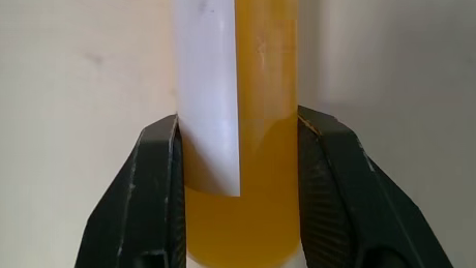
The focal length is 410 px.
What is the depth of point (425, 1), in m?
0.107
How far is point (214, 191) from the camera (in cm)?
8.0
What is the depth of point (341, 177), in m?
0.065
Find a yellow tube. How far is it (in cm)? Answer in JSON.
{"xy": [230, 31], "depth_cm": 7.4}
